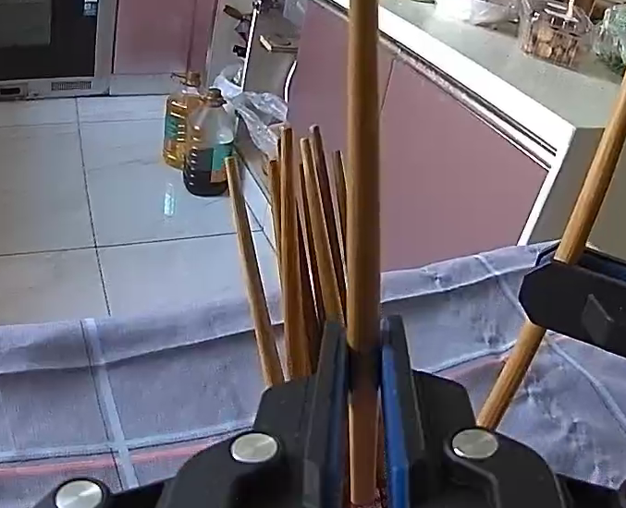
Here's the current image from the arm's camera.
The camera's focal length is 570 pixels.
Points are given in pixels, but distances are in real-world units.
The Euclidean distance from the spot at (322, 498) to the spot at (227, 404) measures 276 mm.
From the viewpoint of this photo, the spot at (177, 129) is 1852 mm away.
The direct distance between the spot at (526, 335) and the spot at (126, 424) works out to 248 mm.
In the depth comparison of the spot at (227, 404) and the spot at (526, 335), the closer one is the spot at (526, 335).
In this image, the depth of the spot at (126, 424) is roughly 316 mm.
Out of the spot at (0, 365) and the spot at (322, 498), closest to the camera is the spot at (322, 498).
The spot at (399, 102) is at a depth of 986 mm.
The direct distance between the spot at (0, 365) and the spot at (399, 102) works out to 832 mm.
